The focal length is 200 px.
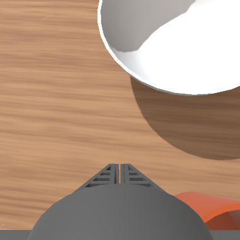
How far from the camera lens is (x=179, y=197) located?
0.19 metres

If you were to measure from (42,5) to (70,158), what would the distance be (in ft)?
0.72

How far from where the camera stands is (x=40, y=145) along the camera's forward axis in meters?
0.23

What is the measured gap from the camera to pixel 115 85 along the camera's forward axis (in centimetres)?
24.3

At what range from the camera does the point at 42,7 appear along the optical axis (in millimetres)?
284

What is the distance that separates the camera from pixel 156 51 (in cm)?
24.8

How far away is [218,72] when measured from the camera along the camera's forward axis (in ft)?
0.74

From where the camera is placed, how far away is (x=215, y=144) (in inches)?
8.55

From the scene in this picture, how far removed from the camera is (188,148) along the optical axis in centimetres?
21.8

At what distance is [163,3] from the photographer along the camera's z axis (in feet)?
0.84

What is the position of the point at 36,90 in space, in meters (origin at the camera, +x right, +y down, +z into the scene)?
(-0.104, -0.037, 0.248)

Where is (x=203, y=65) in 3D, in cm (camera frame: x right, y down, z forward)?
(9.7, -6.5, 23.9)

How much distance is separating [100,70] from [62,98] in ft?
0.19

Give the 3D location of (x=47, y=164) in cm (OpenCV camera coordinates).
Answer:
(-8.1, 4.9, 22.2)

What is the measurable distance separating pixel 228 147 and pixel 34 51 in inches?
10.32
